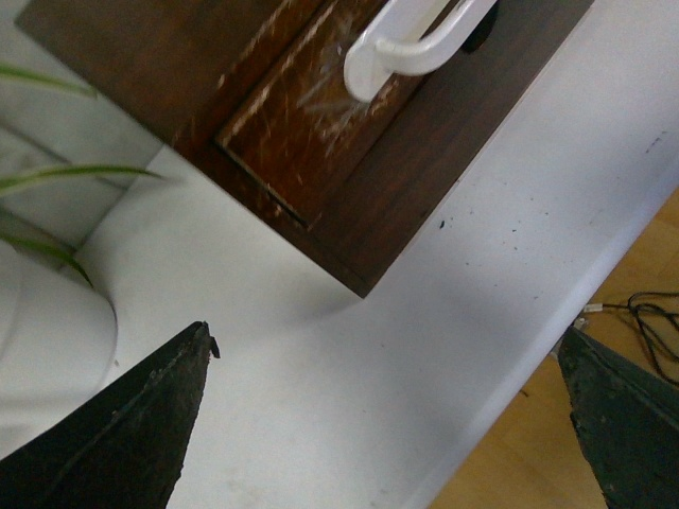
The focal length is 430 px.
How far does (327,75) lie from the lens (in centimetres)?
19.4

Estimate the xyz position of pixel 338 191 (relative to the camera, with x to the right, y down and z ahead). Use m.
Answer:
(0.000, -0.039, 0.241)

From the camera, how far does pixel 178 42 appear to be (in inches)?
7.68

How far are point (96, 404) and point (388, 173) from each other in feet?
0.729

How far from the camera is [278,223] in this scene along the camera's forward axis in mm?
225

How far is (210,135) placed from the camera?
6.85 inches

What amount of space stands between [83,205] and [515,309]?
489 mm

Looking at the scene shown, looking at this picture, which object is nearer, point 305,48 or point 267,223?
point 305,48

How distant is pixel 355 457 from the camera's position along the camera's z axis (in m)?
0.298

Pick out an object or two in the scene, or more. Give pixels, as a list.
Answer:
- cable [636,309]

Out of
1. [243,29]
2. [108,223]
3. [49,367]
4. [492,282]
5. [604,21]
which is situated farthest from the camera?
[108,223]

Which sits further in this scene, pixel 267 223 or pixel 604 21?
pixel 604 21

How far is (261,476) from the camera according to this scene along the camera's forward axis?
0.324 meters

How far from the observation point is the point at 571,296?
277 millimetres

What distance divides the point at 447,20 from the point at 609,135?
19.1 cm

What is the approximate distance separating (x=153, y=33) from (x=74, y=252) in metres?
0.416

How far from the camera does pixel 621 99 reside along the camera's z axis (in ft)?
1.021

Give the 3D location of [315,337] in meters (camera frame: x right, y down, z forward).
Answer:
(-0.020, 0.063, 0.346)
